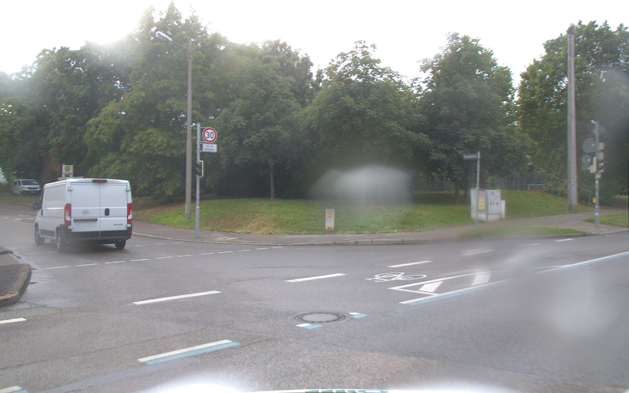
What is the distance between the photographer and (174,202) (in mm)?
36142

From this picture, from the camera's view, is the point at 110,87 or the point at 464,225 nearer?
the point at 464,225

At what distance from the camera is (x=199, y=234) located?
830 inches

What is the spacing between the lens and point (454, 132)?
27491 millimetres

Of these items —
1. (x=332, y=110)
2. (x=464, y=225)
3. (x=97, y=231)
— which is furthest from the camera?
(x=332, y=110)

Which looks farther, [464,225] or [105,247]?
[464,225]

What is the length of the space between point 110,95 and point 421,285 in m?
37.5

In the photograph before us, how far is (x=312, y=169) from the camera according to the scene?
38280mm

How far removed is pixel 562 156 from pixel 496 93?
13.0m

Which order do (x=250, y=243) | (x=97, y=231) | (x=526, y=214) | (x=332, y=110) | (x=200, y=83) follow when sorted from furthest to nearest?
(x=200, y=83)
(x=526, y=214)
(x=332, y=110)
(x=250, y=243)
(x=97, y=231)

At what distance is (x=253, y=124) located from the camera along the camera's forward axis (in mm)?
29710

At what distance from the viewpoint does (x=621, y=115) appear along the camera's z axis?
37191 mm

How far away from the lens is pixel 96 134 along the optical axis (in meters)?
34.6

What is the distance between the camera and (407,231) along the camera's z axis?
69.6 feet

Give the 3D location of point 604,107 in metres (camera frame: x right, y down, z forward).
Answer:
(20.77, -6.00, 38.63)

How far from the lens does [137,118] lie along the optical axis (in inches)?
1377

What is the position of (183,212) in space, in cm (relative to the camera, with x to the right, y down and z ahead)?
(-823, 109, 3205)

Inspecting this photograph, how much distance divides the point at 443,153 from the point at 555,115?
595 inches

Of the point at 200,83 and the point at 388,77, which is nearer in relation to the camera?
the point at 388,77

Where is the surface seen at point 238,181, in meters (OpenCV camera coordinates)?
(-6.40, -0.87, 41.38)

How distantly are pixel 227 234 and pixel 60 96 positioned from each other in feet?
101

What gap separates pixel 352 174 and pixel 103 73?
2259cm

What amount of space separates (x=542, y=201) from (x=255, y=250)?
76.4 feet
